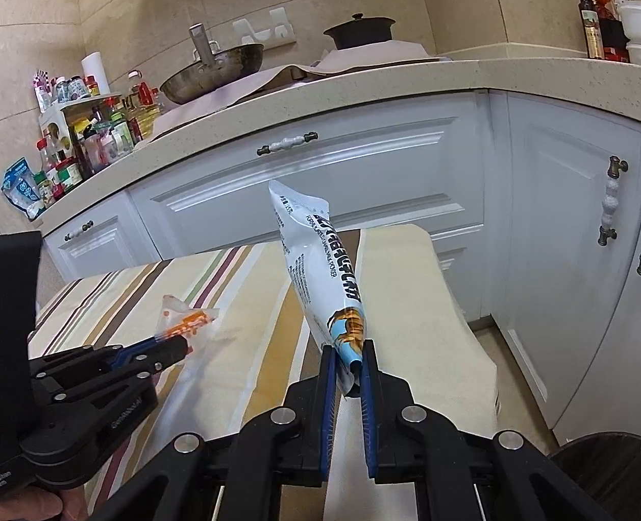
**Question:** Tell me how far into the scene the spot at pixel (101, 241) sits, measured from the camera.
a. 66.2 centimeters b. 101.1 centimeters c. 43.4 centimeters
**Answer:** a

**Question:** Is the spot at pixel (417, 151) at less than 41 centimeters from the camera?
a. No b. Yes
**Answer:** a

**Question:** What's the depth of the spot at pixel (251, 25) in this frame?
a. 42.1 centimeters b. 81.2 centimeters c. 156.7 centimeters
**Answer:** b

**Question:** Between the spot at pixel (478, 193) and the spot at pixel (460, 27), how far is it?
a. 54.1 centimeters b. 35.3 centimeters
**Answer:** a

